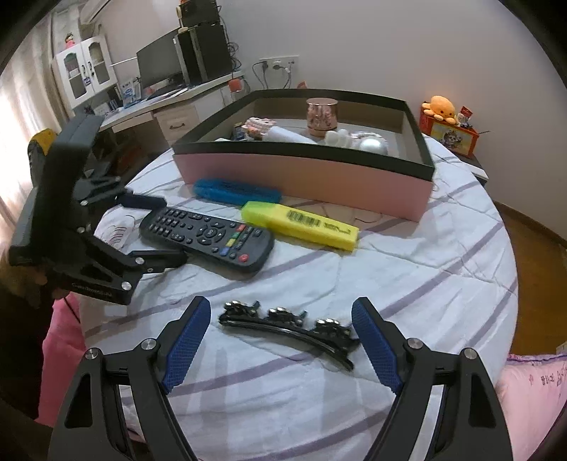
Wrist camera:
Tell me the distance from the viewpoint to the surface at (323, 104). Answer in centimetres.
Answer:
~25.0 cm.
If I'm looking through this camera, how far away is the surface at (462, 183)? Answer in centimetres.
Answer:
~19.9 cm.
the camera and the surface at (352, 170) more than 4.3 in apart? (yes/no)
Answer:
Yes.
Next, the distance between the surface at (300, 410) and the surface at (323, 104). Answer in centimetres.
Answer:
~32.6 cm.
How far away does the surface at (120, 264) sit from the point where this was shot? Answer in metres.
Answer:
~0.130 m.
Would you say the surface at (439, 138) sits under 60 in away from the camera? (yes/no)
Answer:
Yes.
